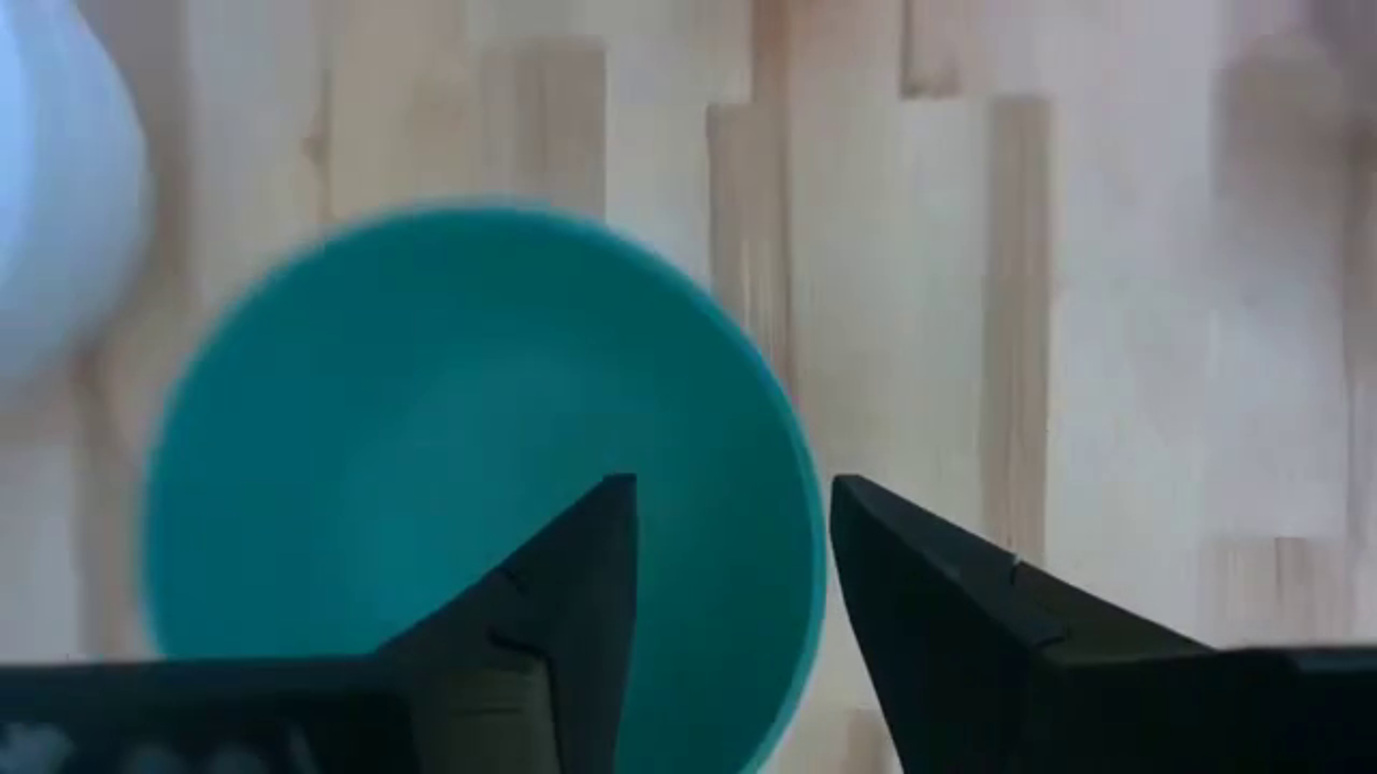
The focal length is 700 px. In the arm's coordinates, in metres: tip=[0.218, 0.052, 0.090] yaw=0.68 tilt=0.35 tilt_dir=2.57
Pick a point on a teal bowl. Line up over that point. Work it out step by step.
Teal bowl: pixel (476, 362)
Spot straight below the gripper: (756, 457)
Gap right in the image ≈ -0.078 m
Gap up in the image ≈ 0.021 m
Image right, in the arm's axes = (cos(yaw), sin(yaw)) = (cos(0.68), sin(0.68)) = (0.778, 0.629)
Image up, in the arm's axes = (-sin(yaw), cos(yaw)) = (-0.629, 0.778)
Move = gap right · image right + gap up · image up = -0.078 · (0.778, 0.629) + 0.021 · (-0.629, 0.778) = (-0.074, -0.033) m
Goal = tip + move = (0.218, 0.052) + (-0.074, -0.033) = (0.144, 0.019) m
Distance to move = √((-0.074)² + (-0.033)²) = 0.081 m
Already lined up (within 0.02 m)? 0.081 ≥ 0.02, so no
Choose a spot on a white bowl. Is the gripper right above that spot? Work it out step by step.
White bowl: pixel (74, 153)
Spot straight below the gripper: (756, 457)
Gap right in the image ≈ -0.163 m
Gap up in the image ≈ 0.071 m
Image right, in the arm's axes = (cos(yaw), sin(yaw)) = (cos(0.68), sin(0.68)) = (0.778, 0.629)
Image up, in the arm's axes = (-sin(yaw), cos(yaw)) = (-0.629, 0.778)
Move = gap right · image right + gap up · image up = -0.163 · (0.778, 0.629) + 0.071 · (-0.629, 0.778) = (-0.171, -0.047) m
Goal = tip + move = (0.218, 0.052) + (-0.171, -0.047) = (0.047, 0.005) m
Distance to move = √((-0.171)² + (-0.047)²) = 0.177 m
Lined up (within 0.02 m)? 0.177 ≥ 0.02, so no
